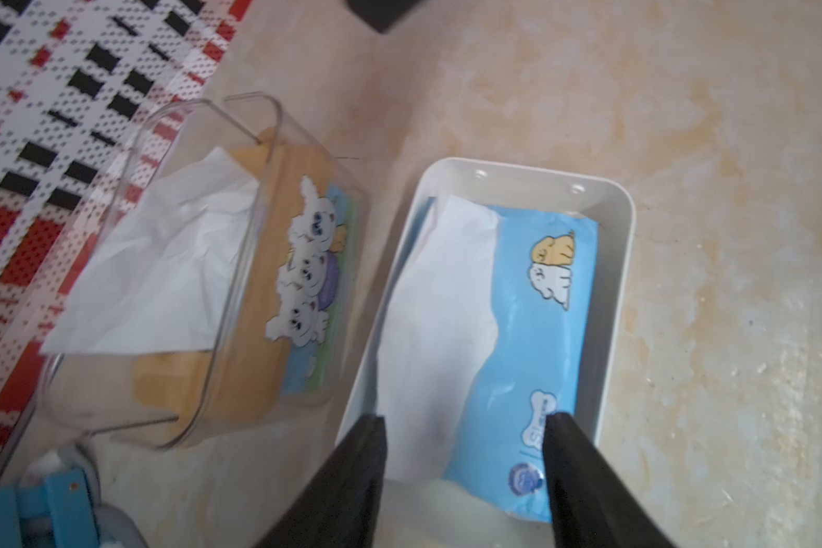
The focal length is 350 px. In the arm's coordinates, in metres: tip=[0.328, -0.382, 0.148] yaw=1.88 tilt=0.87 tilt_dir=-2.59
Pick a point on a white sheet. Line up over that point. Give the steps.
White sheet: pixel (443, 306)
Going straight down, the gripper lands at: (506, 412)
Offset right in the picture ≈ -0.027 m
Offset up in the picture ≈ 0.046 m
Picture right, in the arm's axes = (cos(yaw), sin(yaw)) = (cos(1.88), sin(1.88)) = (-0.304, 0.953)
Picture up, in the arm's axes = (-sin(yaw), cos(yaw)) = (-0.953, -0.304)
Move = offset right × picture right + offset up × picture up = -0.027 × (-0.304, 0.953) + 0.046 × (-0.953, -0.304) = (-0.036, -0.040) m
Target = tip + move = (0.328, -0.382) + (-0.036, -0.040) = (0.292, -0.422) m
Length of the move = √((-0.036)² + (-0.040)²) = 0.054 m
Lined up before moving (within 0.02 m)? 0.054 ≥ 0.02, so no
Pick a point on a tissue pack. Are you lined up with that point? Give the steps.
Tissue pack: pixel (538, 318)
Going straight down, the gripper lands at: (506, 412)
Offset right in the picture ≈ 0.019 m
Offset up in the picture ≈ 0.039 m
Picture right, in the arm's axes = (cos(yaw), sin(yaw)) = (cos(1.88), sin(1.88)) = (-0.304, 0.953)
Picture up, in the arm's axes = (-sin(yaw), cos(yaw)) = (-0.953, -0.304)
Move = offset right × picture right + offset up × picture up = 0.019 × (-0.304, 0.953) + 0.039 × (-0.953, -0.304) = (-0.043, 0.006) m
Target = tip + move = (0.328, -0.382) + (-0.043, 0.006) = (0.285, -0.376) m
Length of the move = √((-0.043)² + 0.006²) = 0.043 m
Lined up (within 0.02 m)? 0.043 ≥ 0.02, so no
